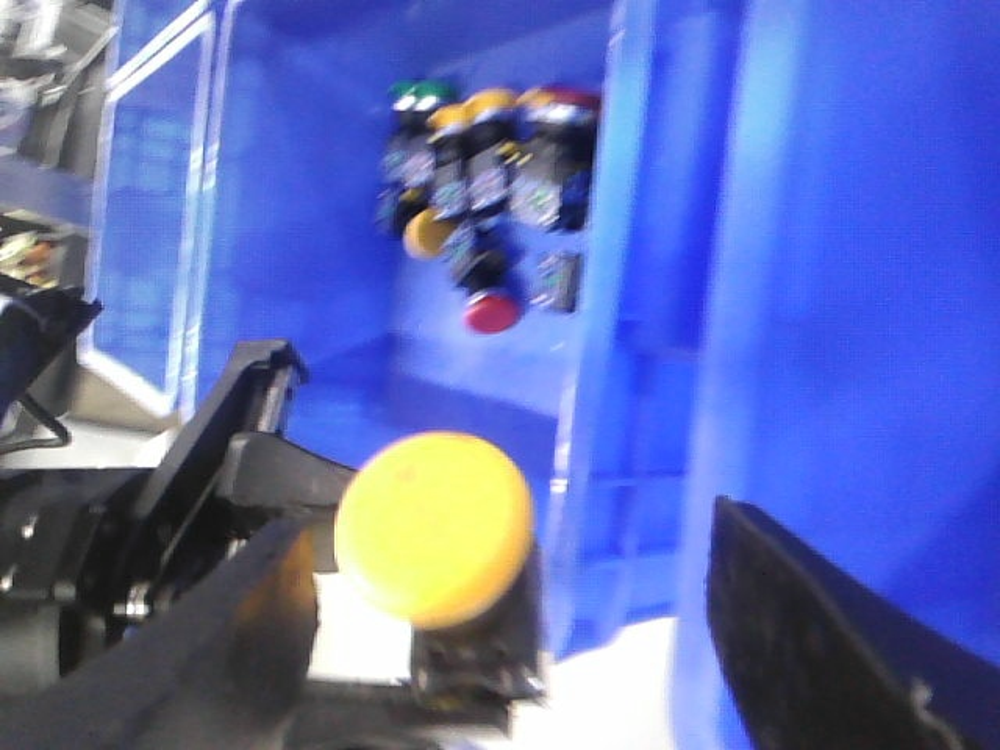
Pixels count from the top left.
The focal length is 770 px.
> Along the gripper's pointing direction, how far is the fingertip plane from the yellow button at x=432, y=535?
Still 2.4cm.
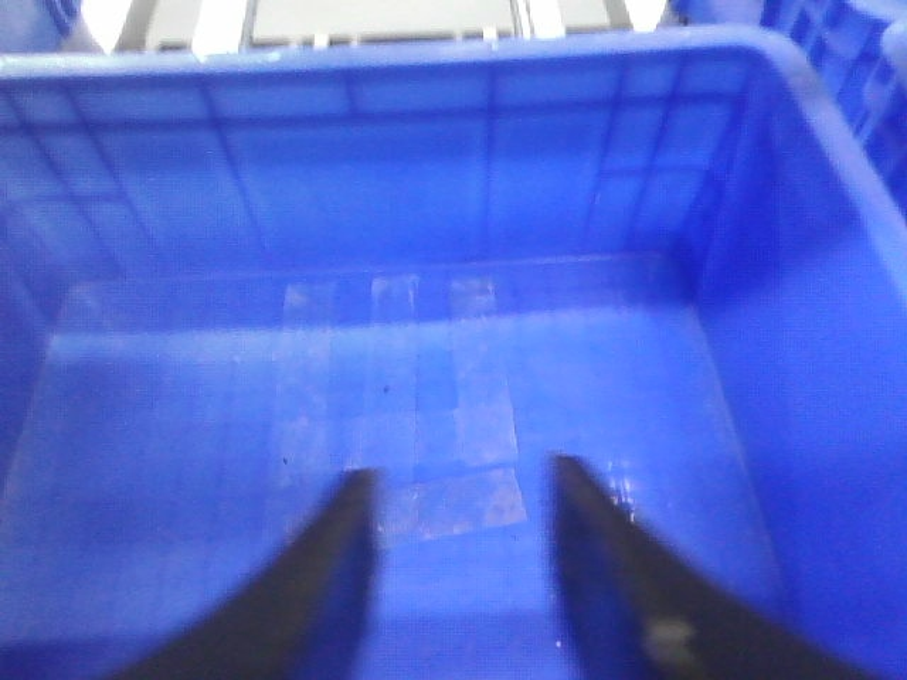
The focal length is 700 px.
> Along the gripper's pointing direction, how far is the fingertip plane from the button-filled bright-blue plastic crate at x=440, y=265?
Still 34.0cm.
